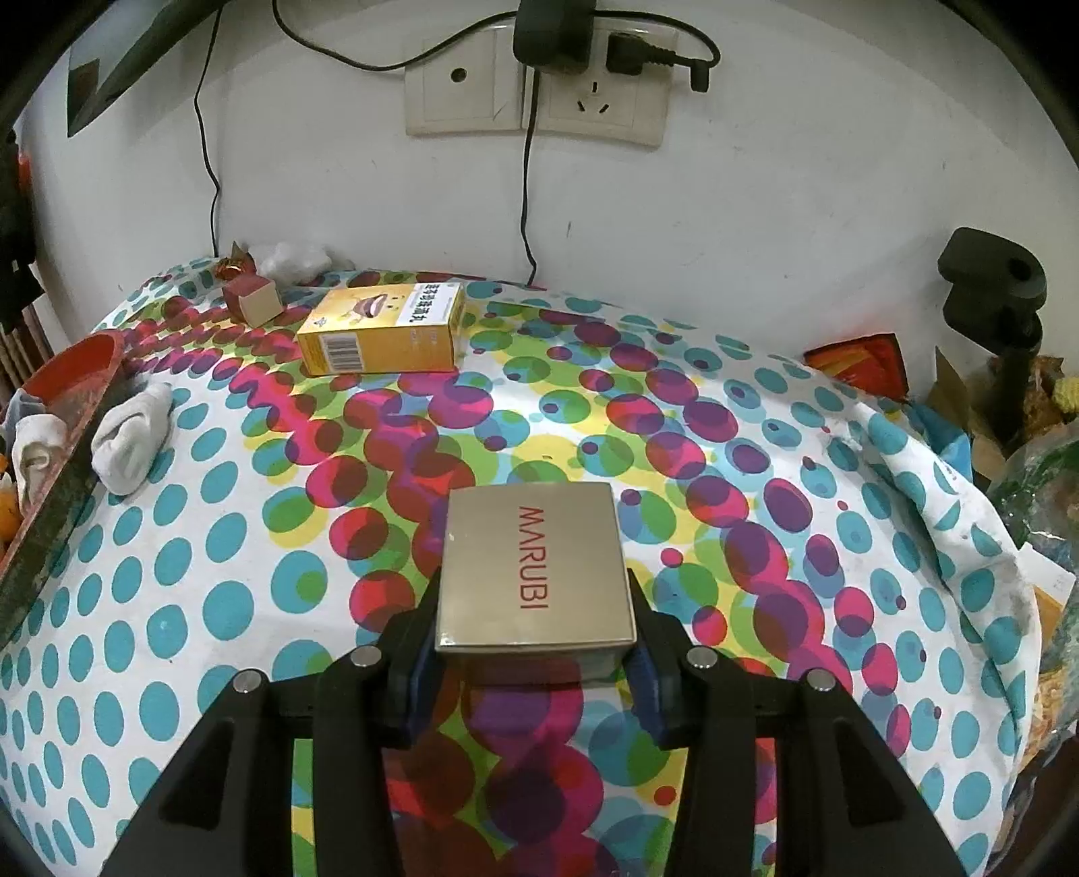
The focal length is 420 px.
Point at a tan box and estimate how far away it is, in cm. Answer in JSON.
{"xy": [533, 598], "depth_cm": 8.7}
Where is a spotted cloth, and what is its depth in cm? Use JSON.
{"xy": [784, 516], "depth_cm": 15.6}
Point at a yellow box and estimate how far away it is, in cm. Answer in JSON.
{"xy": [402, 327], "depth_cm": 18.7}
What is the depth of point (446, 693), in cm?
10.9
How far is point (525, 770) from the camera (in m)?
0.095
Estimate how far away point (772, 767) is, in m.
0.089
